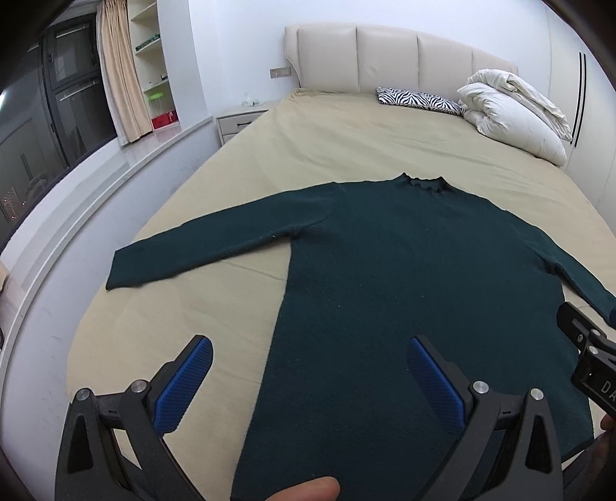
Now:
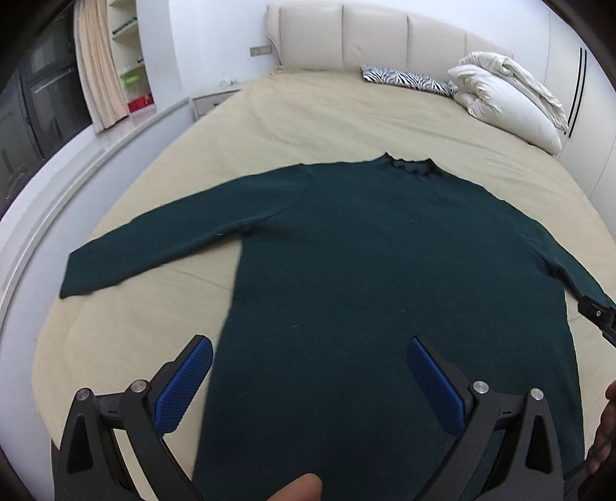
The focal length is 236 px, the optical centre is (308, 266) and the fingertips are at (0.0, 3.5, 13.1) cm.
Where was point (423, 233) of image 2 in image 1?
[436, 239]
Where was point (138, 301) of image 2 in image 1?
[197, 290]
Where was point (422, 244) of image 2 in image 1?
[436, 247]
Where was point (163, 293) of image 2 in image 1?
[223, 284]
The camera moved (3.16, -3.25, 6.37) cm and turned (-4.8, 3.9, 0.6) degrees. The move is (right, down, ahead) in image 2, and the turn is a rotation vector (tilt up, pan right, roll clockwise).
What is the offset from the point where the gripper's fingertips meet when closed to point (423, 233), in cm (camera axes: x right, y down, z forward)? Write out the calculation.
In image 1: (436, 239)
Lens distortion: too large to triangulate
Depth ≈ 28.1 cm
Right of the camera ≈ 15.1 cm
Down from the camera ≈ -4.3 cm
From the fingertips = (right, down, depth) - fingertips = (15.1, -4.3, 28.1) - (0.0, 3.5, 13.1) = (15.1, -7.8, 15.0) cm
Would the fingertips close on that exact spot? no
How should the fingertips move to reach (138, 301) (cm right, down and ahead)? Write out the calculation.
In image 1: (197, 290)
Lens distortion: too large to triangulate
Depth ≈ 23.2 cm
Right of the camera ≈ -20.9 cm
Down from the camera ≈ 4.3 cm
From the fingertips = (right, down, depth) - fingertips = (-20.9, 4.3, 23.2) - (0.0, 3.5, 13.1) = (-20.9, 0.8, 10.1) cm
Would the fingertips close on that exact spot? no
